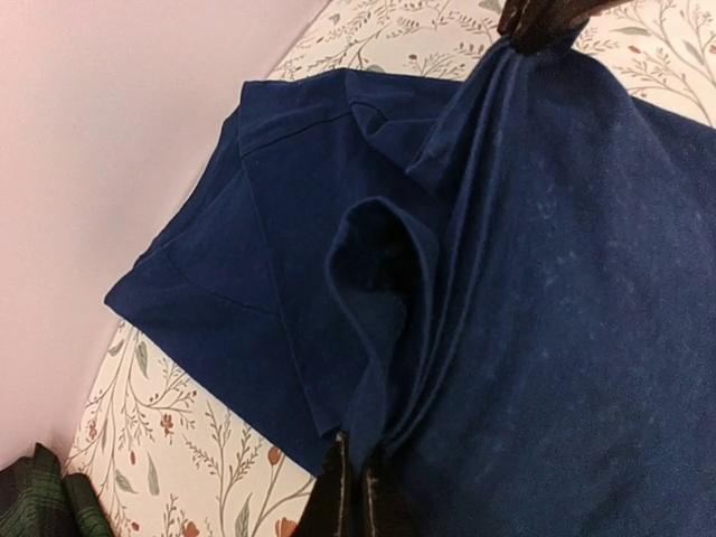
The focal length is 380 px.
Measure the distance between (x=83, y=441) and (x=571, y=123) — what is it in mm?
412

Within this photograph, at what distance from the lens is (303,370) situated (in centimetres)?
18.0

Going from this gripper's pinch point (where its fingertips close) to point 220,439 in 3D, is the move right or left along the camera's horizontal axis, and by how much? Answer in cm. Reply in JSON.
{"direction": "left", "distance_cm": 7.8}

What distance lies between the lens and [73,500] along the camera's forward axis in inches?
7.97

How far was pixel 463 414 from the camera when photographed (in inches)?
4.65

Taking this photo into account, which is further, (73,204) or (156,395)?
(73,204)

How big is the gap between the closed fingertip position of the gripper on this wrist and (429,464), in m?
0.038

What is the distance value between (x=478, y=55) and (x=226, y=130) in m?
0.219

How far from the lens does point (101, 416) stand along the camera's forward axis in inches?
9.95

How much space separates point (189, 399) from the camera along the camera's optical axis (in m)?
0.217

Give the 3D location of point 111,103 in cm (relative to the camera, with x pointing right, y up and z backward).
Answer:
(-20.3, 13.3, -25.5)

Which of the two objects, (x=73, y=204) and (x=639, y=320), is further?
(x=73, y=204)

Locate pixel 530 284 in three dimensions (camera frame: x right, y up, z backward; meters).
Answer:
(0.062, -0.008, -0.124)

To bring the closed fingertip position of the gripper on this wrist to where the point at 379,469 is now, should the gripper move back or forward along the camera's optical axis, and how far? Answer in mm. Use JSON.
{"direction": "back", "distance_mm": 17}

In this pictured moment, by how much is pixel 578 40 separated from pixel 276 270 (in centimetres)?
25.4

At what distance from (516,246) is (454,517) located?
0.098 m

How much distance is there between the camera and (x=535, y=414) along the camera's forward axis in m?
0.109

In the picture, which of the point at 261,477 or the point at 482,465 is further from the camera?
the point at 261,477

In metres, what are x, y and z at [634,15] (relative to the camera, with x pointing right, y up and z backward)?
(0.207, 0.184, -0.187)

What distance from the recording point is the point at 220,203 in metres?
0.271

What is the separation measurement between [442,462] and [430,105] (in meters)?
0.189

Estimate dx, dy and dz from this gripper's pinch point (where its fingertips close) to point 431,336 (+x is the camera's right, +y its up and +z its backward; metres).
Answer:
(0.025, 0.028, -0.030)

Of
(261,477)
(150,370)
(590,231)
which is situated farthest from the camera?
(150,370)

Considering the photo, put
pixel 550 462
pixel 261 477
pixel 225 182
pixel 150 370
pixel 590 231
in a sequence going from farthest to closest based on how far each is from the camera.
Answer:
pixel 225 182 > pixel 150 370 > pixel 261 477 > pixel 590 231 > pixel 550 462

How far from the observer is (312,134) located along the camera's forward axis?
25.0 cm

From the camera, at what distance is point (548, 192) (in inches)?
5.15

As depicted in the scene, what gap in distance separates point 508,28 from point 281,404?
0.621ft
